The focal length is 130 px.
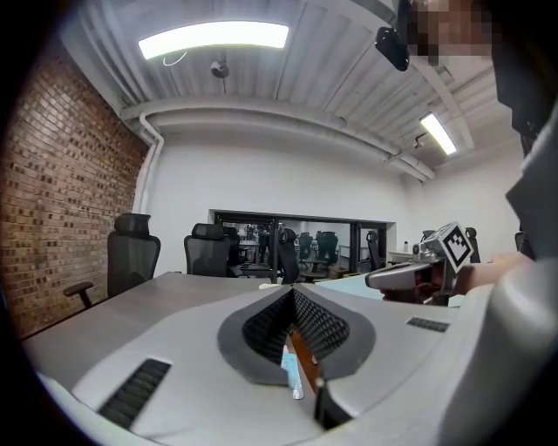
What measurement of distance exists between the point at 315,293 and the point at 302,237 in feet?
7.044

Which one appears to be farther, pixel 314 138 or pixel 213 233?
pixel 314 138

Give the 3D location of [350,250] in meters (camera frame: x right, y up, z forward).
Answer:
(1.240, -0.646, 2.473)

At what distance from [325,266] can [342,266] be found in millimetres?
384

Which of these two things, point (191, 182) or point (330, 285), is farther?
point (191, 182)

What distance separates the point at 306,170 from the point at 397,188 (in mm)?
2359

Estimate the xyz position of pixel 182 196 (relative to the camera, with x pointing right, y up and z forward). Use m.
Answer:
(-1.428, 0.297, 1.465)

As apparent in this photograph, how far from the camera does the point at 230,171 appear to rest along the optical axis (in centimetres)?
168.3

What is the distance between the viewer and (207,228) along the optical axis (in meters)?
1.327

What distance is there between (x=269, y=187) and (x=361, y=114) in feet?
6.133

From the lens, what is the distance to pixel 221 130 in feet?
5.621

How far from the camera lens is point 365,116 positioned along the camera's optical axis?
1606 millimetres

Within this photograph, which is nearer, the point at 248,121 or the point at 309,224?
the point at 248,121

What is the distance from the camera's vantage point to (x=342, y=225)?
2.471 meters

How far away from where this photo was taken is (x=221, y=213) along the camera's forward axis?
1851 mm

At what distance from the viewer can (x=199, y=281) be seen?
0.704 m

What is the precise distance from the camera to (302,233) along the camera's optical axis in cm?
221.3
